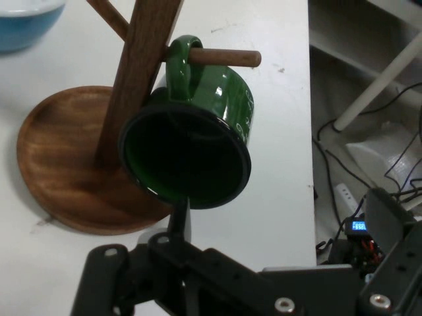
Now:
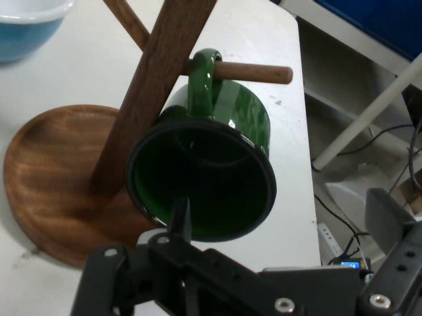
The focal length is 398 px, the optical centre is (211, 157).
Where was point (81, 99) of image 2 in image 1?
[86, 80]
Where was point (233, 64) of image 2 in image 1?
[207, 50]
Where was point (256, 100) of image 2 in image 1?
[237, 80]
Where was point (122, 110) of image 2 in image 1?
[114, 95]
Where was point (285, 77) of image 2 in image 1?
[253, 60]
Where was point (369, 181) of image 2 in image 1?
[392, 139]
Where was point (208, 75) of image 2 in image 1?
[184, 61]
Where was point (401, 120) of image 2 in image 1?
out of view
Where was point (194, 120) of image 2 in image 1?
[172, 104]
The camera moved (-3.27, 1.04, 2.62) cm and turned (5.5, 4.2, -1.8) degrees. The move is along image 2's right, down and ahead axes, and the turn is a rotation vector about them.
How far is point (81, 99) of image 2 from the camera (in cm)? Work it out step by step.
Same point in image 1: (86, 80)
Lens distortion: small
Without the rotation = (86, 80) rotated by (-5.5, -4.2, 1.8) degrees = (57, 113)
Parallax in x = 57 - 81 = -24 px
Pixels from centre = 57 - 211 = -154 px
Depth = (focal length * move right - pixels from centre * move ahead) / parallax = (398 * (-3.27) - (-154) * 2.62) / (-24) = (-1301.46 - (-403.48)) / (-24) = -897.98 / (-24) = 37.4 cm
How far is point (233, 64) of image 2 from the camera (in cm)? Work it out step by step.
Same point in image 1: (207, 50)
Lens distortion: small
Without the rotation = (207, 50) rotated by (-5.5, -4.2, 1.8) degrees = (181, 89)
Parallax in x = 181 - 233 = -52 px
Pixels from centre = 181 - 211 = -30 px
Depth = (focal length * move right - pixels from centre * move ahead) / parallax = (398 * (-3.27) - (-30) * 2.62) / (-52) = (-1301.46 - (-78.6)) / (-52) = -1222.86 / (-52) = 23.5 cm
